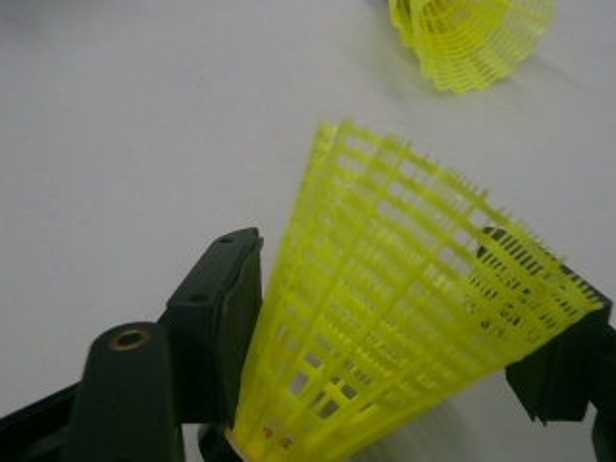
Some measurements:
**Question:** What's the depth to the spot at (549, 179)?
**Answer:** 159 mm

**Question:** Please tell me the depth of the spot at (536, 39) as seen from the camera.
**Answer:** 188 mm

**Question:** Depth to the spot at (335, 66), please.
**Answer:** 204 mm

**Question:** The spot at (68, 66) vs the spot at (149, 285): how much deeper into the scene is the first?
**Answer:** 70 mm

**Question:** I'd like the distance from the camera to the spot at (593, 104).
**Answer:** 180 mm

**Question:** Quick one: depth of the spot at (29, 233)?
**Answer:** 160 mm

